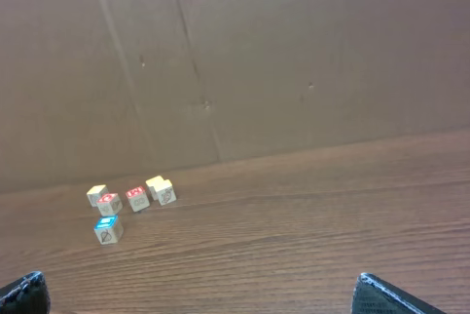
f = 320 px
From this vantage point, how far off is the blue-faced cube at (109,228)?
a: 30.6 centimetres
b: 47.3 centimetres
b
How much do the fingers need to go left or right to get in line with the blue-faced cube at (109,228)?
a: 13.6 centimetres to the left
b: 13.6 centimetres to the right
a
